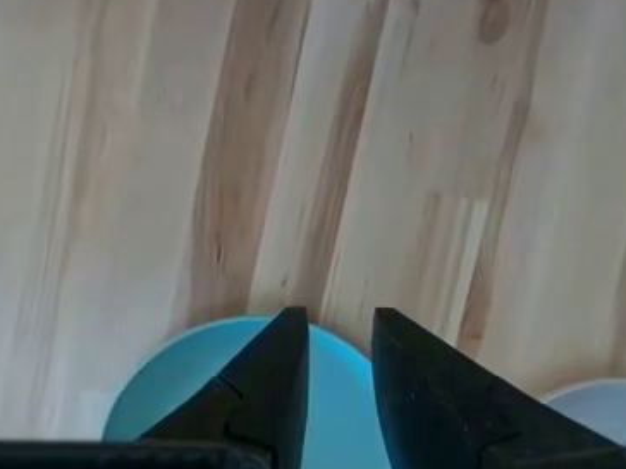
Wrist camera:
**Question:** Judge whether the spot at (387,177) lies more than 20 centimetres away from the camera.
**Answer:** yes

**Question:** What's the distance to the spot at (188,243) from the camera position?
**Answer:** ~33.0 centimetres

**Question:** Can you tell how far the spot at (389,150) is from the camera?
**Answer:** ~33.8 centimetres

